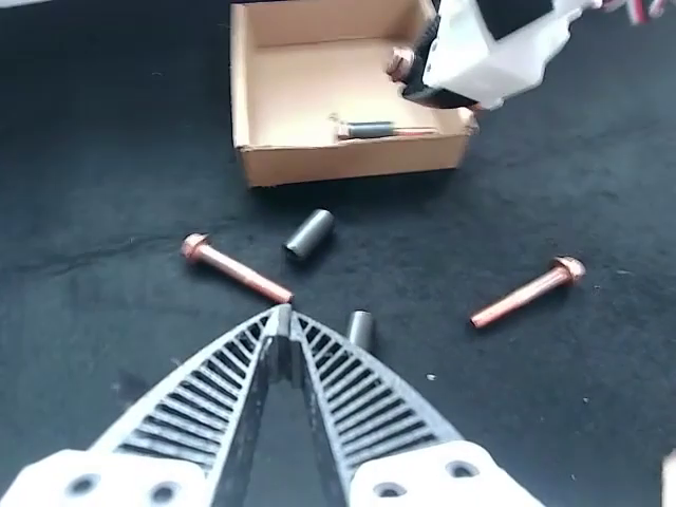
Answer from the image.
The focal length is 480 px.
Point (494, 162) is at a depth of 0.362 metres.
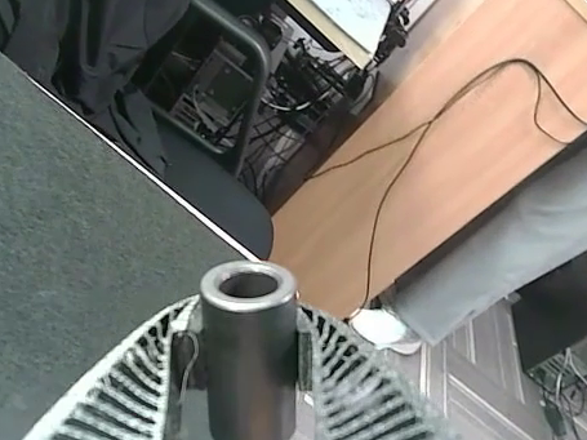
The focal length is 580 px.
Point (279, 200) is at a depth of 1.506 metres.
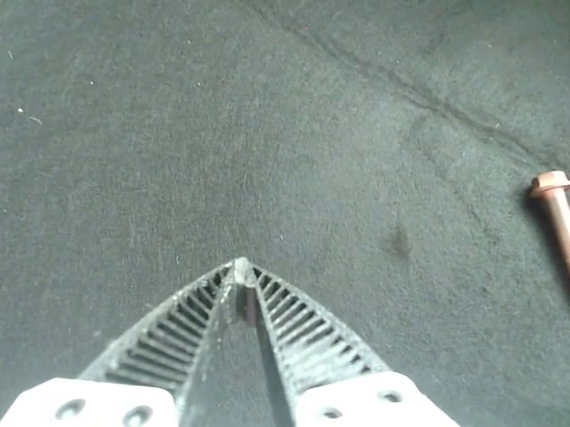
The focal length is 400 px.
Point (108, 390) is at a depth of 0.074 metres.
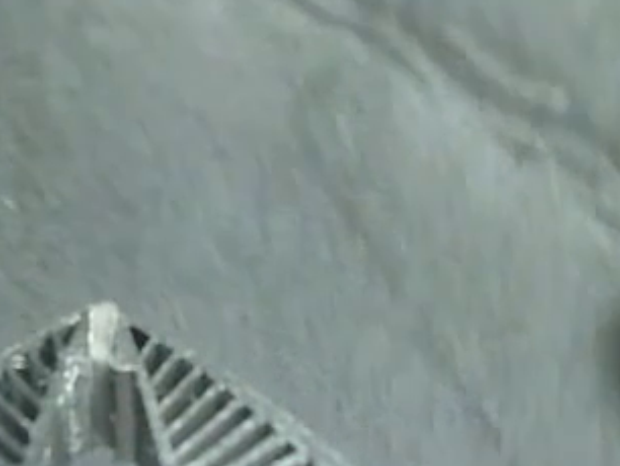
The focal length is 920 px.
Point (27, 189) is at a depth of 0.154 metres.
